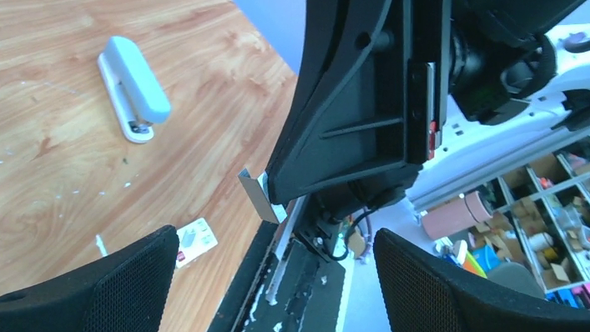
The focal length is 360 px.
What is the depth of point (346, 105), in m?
0.170
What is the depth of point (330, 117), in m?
0.163
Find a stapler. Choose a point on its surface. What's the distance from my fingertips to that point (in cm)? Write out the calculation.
Where the fingertips would meet: at (274, 232), depth ≈ 14.9 cm
Stapler: at (138, 96), depth ≈ 33.1 cm
Forward = object depth - fingertip depth = 33.1 - 14.9 = 18.2 cm
Right of the fingertips ≈ -12.6 cm
Down from the fingertips ≈ -10.2 cm
Total distance = √(forward² + right² + down²) = √(18.2² + (-12.6)² + (-10.2)²) = 24.4 cm
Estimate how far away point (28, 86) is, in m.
0.305
